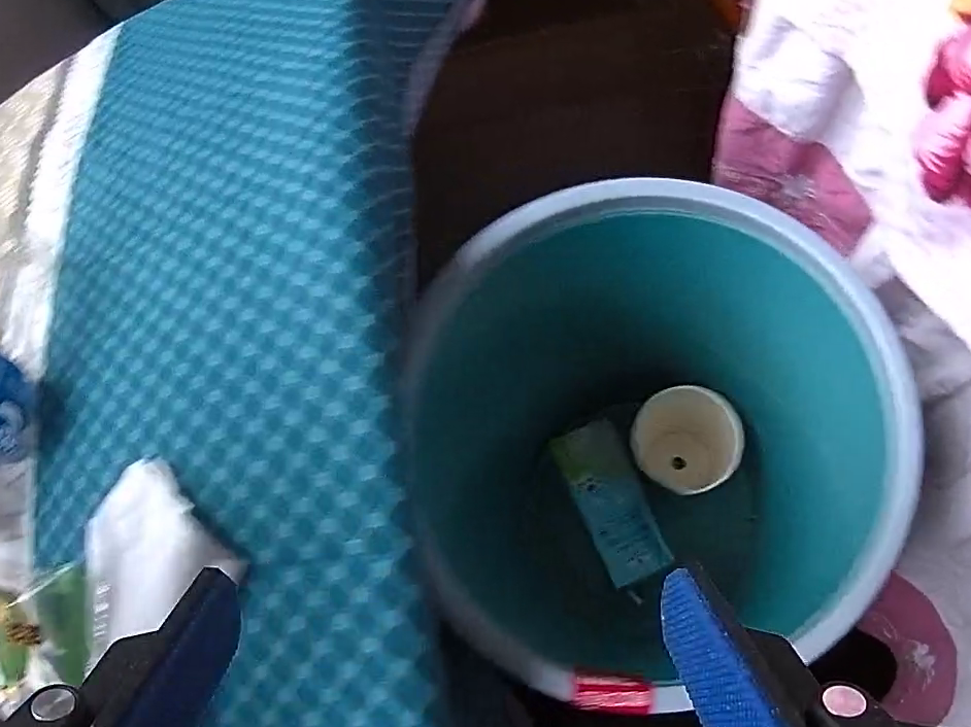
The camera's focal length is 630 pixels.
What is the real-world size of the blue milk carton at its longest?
~12.2 cm
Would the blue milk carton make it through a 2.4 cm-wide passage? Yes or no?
no
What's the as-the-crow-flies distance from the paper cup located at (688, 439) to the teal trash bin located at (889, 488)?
~19.2 cm
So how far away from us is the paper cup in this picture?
~40.6 cm
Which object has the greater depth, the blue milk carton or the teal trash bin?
the blue milk carton
